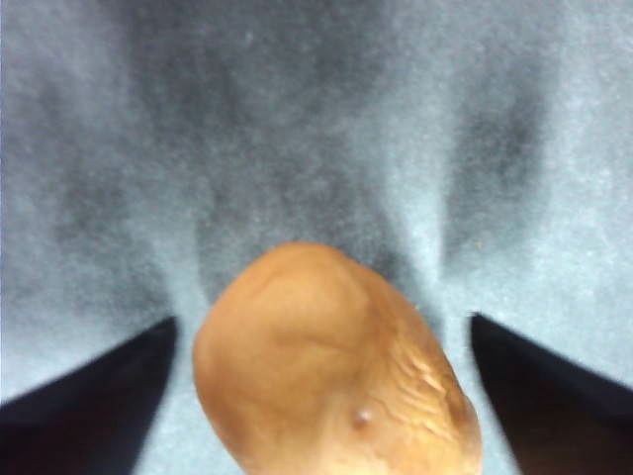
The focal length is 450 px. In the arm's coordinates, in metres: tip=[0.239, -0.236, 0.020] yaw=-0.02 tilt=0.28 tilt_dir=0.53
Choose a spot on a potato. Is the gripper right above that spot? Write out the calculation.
Potato: at (331, 371)
Going straight down, the gripper lands at: (323, 328)
Offset right in the image ≈ -0.007 m
Offset up in the image ≈ 0.008 m, after correcting for the viewing angle (in raw pixels, the point is below the landing spot)
Image right, in the arm's axes = (cos(yaw), sin(yaw)) = (cos(-0.02), sin(-0.02)) = (1.000, -0.020)
Image up, in the arm's axes = (-sin(yaw), cos(yaw)) = (0.020, 1.000)
Move = offset right × image right + offset up × image up = -0.007 × (1.000, -0.020) + 0.008 × (0.020, 1.000) = (-0.007, 0.008) m
Target = tip + move = (0.239, -0.236) + (-0.007, 0.008) = (0.232, -0.228) m
Distance to move = √((-0.007)² + 0.008²) = 0.011 m
Lined up (within 0.02 m)? 0.011 < 0.02, so yes
